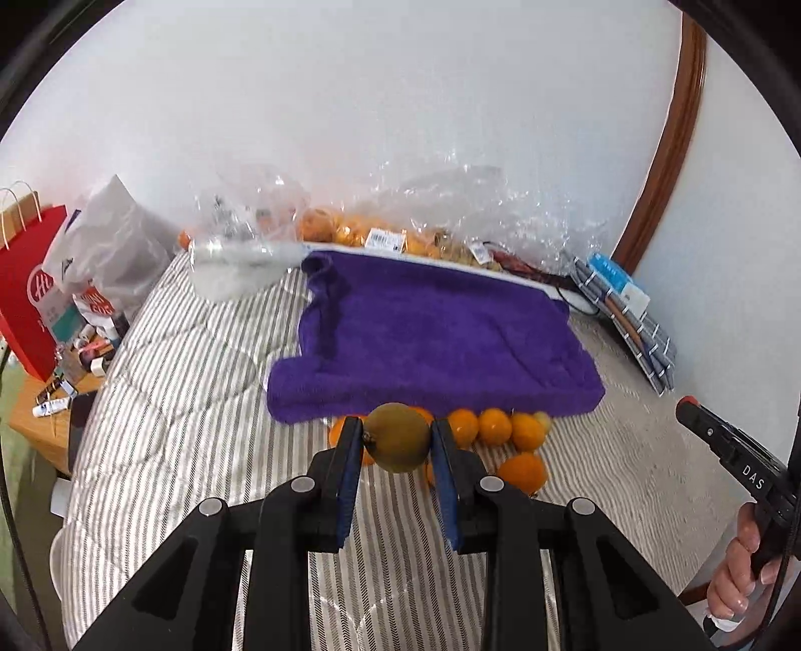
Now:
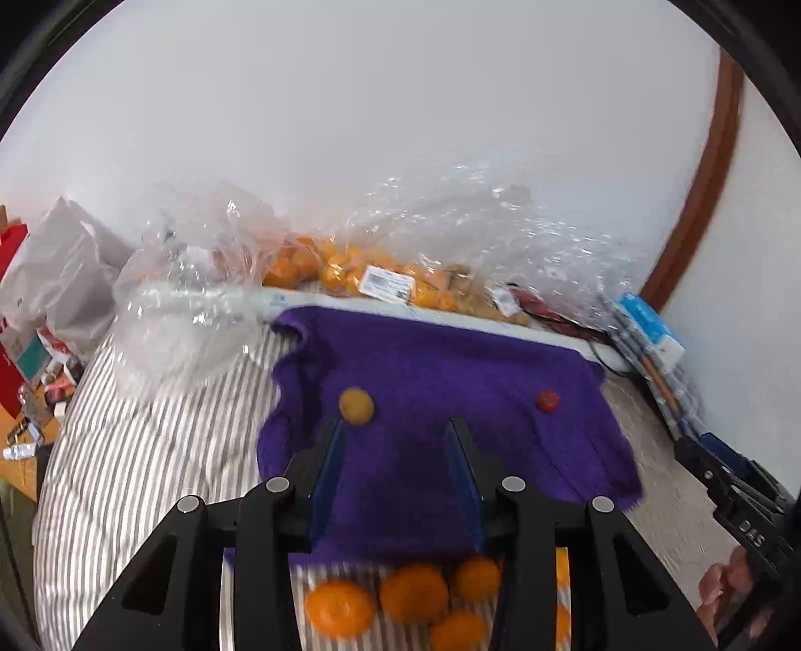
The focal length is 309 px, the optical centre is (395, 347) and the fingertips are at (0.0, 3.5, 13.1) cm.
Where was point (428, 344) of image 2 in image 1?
[420, 278]
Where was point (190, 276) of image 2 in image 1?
[235, 233]
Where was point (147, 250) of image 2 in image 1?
[204, 212]
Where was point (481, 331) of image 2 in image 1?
[462, 271]
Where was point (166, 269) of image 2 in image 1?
[214, 229]
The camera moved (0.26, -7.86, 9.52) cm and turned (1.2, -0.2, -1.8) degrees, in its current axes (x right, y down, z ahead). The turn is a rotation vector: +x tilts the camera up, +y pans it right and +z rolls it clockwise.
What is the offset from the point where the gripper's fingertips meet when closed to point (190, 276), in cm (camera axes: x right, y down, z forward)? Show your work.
Match in image 1: (235, 233)
Lens distortion: too large to triangulate
Depth ≈ 21.2 cm
Right of the camera ≈ -17.2 cm
Down from the camera ≈ -5.9 cm
Offset = (right, down, depth) − fingertips = (-17.2, -5.9, 21.2) − (0.0, 3.5, 13.1) = (-17.2, -9.4, 8.1) cm
Between the fingers? no
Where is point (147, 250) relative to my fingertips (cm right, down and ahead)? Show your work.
Match in image 1: (204, 212)
Lens distortion: too large to triangulate
Depth ≈ 19.0 cm
Right of the camera ≈ -21.2 cm
Down from the camera ≈ -8.3 cm
Offset = (right, down, depth) − fingertips = (-21.2, -8.3, 19.0) − (0.0, 3.5, 13.1) = (-21.2, -11.8, 5.9) cm
Between the fingers? no
